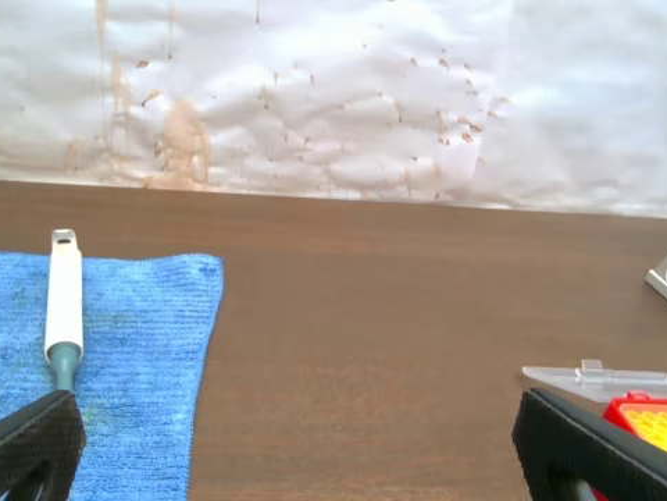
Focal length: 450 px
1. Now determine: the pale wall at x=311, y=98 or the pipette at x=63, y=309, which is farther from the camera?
The pale wall.
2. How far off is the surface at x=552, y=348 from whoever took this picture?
40.3 cm.
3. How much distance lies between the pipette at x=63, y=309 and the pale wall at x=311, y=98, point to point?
38.7 cm.
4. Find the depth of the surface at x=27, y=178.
57.1 cm.
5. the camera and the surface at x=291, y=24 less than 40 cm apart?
No.
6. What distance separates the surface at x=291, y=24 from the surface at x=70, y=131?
31.1 cm.
